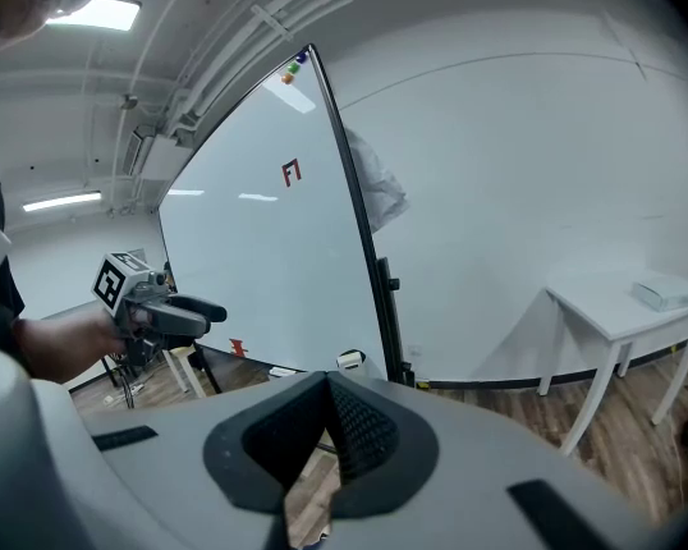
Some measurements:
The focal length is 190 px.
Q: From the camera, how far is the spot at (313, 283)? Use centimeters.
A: 47.7 cm
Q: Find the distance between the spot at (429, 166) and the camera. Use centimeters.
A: 105.7 cm
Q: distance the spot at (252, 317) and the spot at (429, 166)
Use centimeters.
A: 124.5 cm
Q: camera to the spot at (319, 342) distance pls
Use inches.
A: 20.3 in
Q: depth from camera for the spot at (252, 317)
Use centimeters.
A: 62.7 cm
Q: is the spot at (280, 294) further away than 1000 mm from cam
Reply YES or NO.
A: NO
